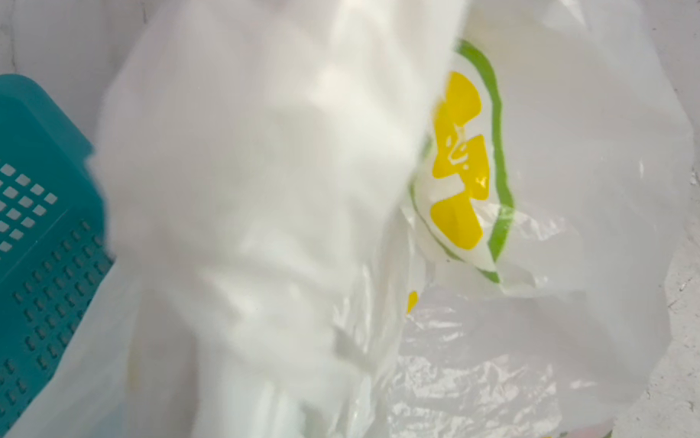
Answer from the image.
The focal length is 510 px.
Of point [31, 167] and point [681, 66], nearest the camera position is point [31, 167].
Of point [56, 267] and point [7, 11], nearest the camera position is point [56, 267].
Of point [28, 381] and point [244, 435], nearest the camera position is point [244, 435].
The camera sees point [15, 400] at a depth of 32.0cm.
